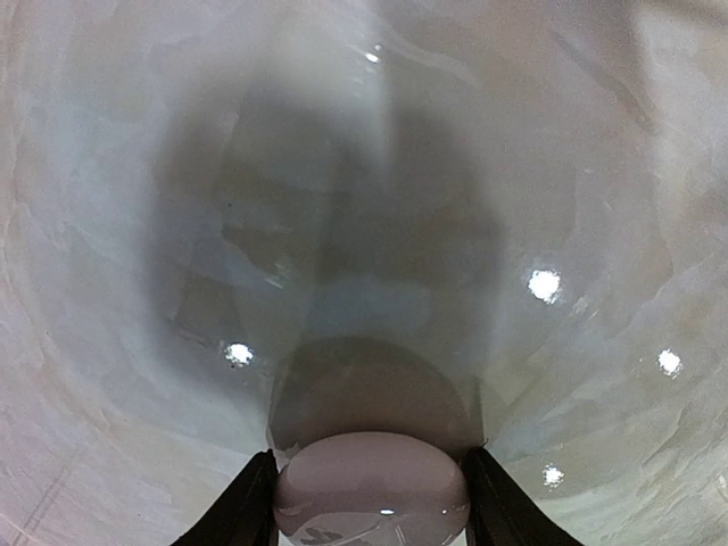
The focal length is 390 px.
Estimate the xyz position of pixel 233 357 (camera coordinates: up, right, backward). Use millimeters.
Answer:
(-20, -30, -83)

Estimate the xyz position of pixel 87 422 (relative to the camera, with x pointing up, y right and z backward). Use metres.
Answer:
(-0.053, -0.099, -0.105)

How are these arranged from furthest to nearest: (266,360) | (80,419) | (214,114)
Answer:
(80,419)
(266,360)
(214,114)

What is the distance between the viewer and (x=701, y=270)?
64mm

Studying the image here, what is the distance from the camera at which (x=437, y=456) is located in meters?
0.080

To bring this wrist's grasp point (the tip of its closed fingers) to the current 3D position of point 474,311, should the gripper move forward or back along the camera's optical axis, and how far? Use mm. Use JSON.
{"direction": "back", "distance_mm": 20}

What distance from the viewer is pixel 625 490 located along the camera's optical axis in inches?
3.92

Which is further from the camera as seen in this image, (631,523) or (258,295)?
(631,523)

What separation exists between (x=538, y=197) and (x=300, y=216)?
0.042m

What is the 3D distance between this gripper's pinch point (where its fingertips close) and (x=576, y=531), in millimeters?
97

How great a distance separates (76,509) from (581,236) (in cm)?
27.1

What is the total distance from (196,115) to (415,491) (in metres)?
0.085

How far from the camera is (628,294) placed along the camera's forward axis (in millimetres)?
68

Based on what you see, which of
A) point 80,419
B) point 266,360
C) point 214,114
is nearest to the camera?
point 214,114

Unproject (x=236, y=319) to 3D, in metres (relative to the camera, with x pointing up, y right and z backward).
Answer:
(-0.010, -0.027, -0.078)

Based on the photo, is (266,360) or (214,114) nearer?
(214,114)

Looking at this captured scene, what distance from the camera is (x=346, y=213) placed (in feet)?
0.218

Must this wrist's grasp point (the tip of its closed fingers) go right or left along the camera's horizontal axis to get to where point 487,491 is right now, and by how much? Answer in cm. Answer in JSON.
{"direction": "right", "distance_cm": 2.5}

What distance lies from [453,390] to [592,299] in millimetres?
36

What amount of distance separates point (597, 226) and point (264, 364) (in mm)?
75

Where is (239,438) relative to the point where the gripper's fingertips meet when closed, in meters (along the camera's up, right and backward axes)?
(0.007, -0.036, -0.003)

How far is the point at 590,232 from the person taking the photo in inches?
2.50

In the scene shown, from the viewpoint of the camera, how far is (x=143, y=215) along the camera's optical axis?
0.069 metres

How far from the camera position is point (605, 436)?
0.285 feet

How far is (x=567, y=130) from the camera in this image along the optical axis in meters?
0.056

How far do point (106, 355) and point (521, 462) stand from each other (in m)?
0.118
